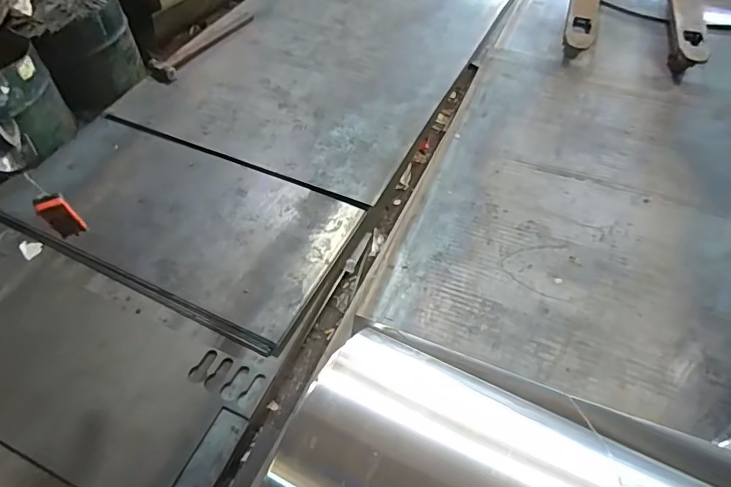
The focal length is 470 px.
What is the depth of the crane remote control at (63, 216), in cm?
125.4
